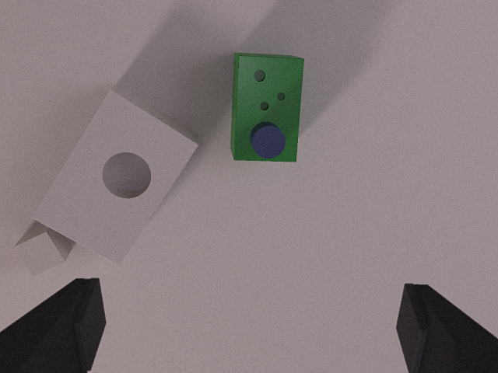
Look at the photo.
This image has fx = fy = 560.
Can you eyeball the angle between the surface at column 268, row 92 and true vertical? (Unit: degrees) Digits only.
90

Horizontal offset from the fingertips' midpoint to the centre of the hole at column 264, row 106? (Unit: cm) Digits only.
4

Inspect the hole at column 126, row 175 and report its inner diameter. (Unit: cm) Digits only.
4

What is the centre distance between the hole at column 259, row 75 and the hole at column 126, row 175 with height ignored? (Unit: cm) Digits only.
14

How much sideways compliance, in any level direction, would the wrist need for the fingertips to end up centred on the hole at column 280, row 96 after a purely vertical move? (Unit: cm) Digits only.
6

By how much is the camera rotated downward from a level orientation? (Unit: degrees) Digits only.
73

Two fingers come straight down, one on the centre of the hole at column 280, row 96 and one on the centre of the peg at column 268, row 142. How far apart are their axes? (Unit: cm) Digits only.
4

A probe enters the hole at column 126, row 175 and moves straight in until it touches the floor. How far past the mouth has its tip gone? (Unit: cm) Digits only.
2

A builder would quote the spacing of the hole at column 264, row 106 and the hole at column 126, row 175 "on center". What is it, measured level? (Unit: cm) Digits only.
13

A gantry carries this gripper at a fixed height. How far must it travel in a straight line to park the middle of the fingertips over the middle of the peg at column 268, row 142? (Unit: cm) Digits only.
5

